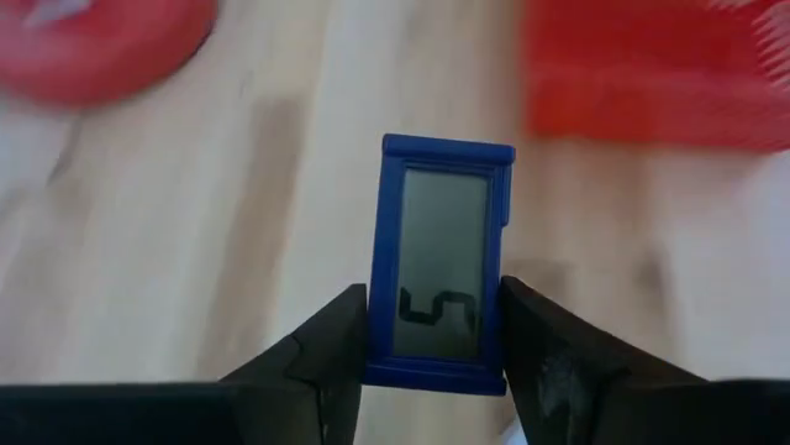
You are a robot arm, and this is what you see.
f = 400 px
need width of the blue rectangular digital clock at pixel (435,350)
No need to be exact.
The blue rectangular digital clock at pixel (435,350): about 3 centimeters.

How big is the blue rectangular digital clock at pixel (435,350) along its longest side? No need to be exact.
I'd guess 6 centimeters.

